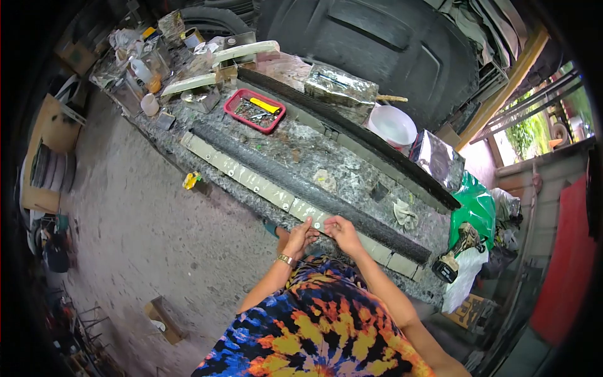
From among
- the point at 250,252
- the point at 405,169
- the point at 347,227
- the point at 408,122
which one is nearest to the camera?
the point at 347,227

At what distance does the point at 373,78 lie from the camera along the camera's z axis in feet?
4.03

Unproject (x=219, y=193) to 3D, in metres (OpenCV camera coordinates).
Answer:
(-0.720, 0.005, 1.444)

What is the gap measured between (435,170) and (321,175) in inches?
17.21

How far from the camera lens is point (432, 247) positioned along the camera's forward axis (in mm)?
635

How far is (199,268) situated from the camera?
1304 millimetres

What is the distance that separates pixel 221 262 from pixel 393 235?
4.216 feet

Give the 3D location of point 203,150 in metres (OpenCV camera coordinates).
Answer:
(-0.371, -0.148, 0.602)

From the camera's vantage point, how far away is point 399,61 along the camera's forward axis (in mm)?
1027

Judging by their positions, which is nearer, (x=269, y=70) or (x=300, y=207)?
(x=300, y=207)

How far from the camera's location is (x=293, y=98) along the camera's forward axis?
63.1 cm

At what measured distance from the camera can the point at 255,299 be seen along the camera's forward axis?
391mm

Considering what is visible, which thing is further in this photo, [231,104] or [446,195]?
[231,104]

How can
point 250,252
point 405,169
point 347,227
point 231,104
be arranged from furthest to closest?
point 250,252 → point 231,104 → point 405,169 → point 347,227

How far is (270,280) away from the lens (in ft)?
1.44

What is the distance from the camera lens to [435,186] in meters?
0.57

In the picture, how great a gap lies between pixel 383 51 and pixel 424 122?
2.059 ft

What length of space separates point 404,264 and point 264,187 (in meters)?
0.53

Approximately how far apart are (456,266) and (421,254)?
0.624ft

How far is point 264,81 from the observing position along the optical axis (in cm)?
63.9

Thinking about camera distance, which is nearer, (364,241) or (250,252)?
(364,241)

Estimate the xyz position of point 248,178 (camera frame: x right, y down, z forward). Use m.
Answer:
(-0.191, -0.044, 0.594)

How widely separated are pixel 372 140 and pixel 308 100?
0.838ft
